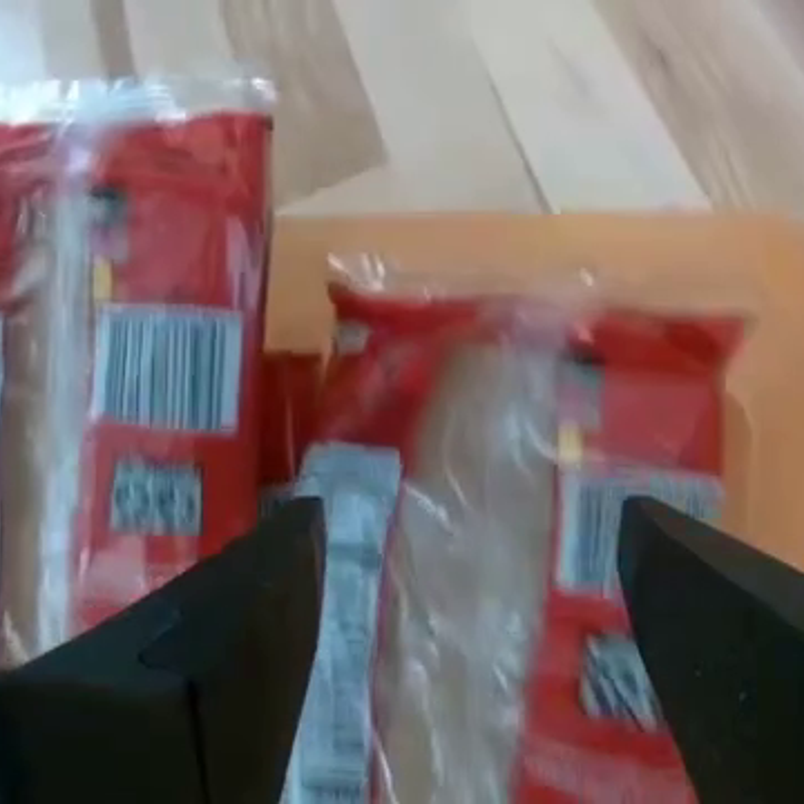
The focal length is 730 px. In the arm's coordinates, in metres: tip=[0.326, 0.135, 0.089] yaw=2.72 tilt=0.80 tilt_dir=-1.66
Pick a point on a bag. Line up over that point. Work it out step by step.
Bag: at (467, 450)
Where the gripper would land: (534, 582)
Error right in the picture ≈ -0.011 m
Error up in the picture ≈ 0.028 m
Picture right, in the arm's axes = (cos(yaw), sin(yaw)) = (cos(2.72), sin(2.72)) = (-0.912, 0.409)
Picture up, in the arm's axes = (-sin(yaw), cos(yaw)) = (-0.409, -0.912)
Move = error right * picture right + error up * picture up = -0.011 * (-0.912, 0.409) + 0.028 * (-0.409, -0.912) = (-0.001, -0.030) m
New position = tip + move = (0.326, 0.135) + (-0.001, -0.030) = (0.325, 0.105) m
Distance to move = sqrt((-0.001)^2 + (-0.030)^2) = 0.030 m
Lined up before the move (within 0.02 m)? 0.030 >= 0.02, so no
